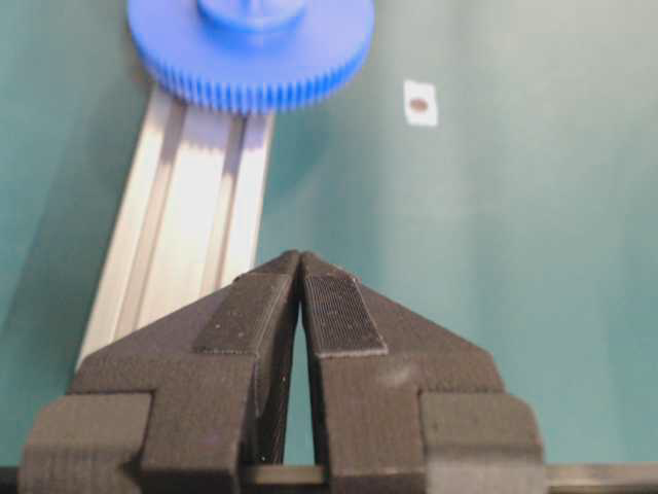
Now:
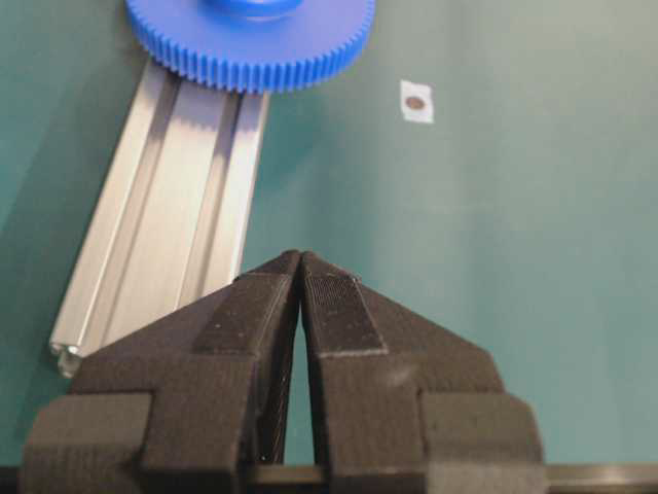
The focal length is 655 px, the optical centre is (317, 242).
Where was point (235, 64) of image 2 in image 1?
[239, 88]
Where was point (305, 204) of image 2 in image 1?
[313, 214]
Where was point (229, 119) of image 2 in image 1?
[236, 140]
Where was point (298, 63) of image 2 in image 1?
[300, 83]
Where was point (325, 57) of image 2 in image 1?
[326, 74]
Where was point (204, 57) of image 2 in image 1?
[207, 82]
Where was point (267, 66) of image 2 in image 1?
[270, 88]
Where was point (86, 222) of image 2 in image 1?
[106, 243]
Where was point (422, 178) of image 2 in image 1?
[425, 182]
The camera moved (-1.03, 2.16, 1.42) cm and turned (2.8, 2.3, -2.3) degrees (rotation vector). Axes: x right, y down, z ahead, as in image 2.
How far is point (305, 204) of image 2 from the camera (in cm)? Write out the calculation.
Same point in image 1: (313, 214)
Lens distortion: small
Corrected for the turn = (313, 214) rotated by (-2.8, -2.3, 2.3) degrees = (287, 245)
Parallax in y = 245 - 204 = 41 px
Pixels from centre = 245 - 242 = 3 px
Depth = (focal length * move down - pixels from centre * move ahead) / parallax = (655 * 2.16 - 3 * 1.42) / 41 = (1414.8 - 4.26) / 41 = 1410.54 / 41 = 34.4 cm
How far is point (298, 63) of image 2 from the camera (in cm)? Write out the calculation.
Same point in image 1: (300, 83)
Lens distortion: small
Corrected for the turn = (300, 83) rotated by (-2.8, -2.3, 2.3) degrees = (280, 115)
Parallax in y = 115 - 63 = 52 px
Pixels from centre = 115 - 242 = -127 px
Depth = (focal length * move down - pixels from centre * move ahead) / parallax = (655 * 2.16 - (-127) * 1.42) / 52 = (1414.8 - (-180.34)) / 52 = 1595.14 / 52 = 30.7 cm
